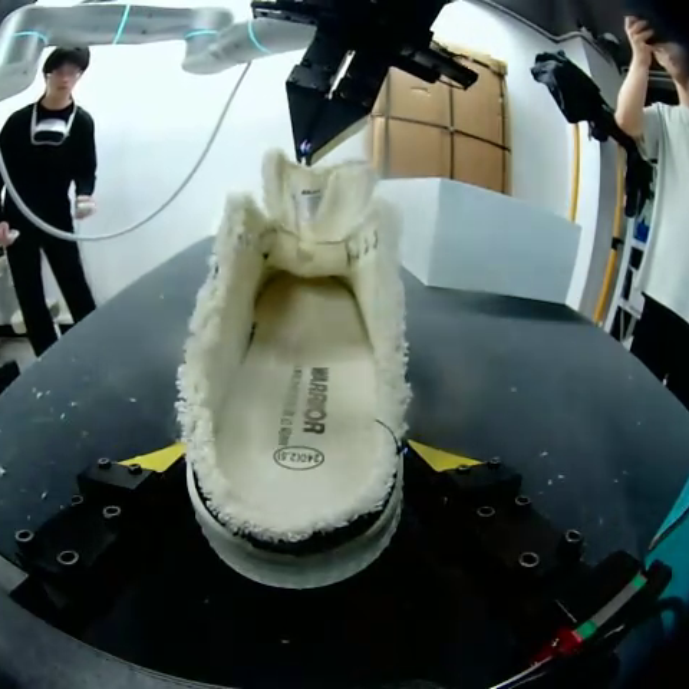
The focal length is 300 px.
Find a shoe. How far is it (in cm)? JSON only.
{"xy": [293, 402], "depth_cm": 12.6}
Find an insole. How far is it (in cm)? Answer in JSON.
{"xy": [296, 431], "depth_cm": 11.1}
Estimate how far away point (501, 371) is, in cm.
19.3
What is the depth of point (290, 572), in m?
0.069
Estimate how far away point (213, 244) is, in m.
0.581
